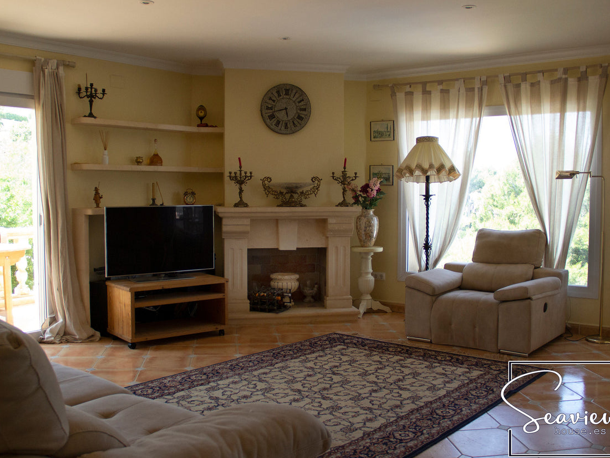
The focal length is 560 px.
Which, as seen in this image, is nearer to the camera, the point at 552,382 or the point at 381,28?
the point at 552,382

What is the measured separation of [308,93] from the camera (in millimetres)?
5773

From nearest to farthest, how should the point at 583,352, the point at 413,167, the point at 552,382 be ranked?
the point at 552,382 < the point at 583,352 < the point at 413,167

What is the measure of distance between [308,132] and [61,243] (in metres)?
2.60

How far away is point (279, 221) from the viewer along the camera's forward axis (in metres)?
5.65

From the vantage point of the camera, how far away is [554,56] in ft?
17.0

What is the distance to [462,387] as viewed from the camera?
3.55 m

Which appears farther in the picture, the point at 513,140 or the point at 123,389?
the point at 513,140

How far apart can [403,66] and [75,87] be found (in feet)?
10.6

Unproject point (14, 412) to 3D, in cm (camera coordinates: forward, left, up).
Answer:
(123, 64, -40)

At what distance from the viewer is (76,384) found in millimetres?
2337

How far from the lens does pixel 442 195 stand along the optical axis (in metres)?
5.78

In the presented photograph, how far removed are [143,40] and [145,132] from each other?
3.19 feet

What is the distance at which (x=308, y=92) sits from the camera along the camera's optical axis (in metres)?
5.77

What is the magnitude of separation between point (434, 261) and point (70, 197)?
3604mm

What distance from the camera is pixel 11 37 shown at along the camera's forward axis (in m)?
4.64

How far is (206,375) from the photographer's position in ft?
12.6

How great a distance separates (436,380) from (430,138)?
2451mm

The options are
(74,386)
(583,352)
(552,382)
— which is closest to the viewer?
(74,386)

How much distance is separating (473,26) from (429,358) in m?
2.63

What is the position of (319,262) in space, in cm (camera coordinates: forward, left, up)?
(612, -16, -37)

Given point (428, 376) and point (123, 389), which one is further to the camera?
point (428, 376)

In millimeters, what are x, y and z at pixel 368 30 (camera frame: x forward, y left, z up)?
(4521, -516, 1614)
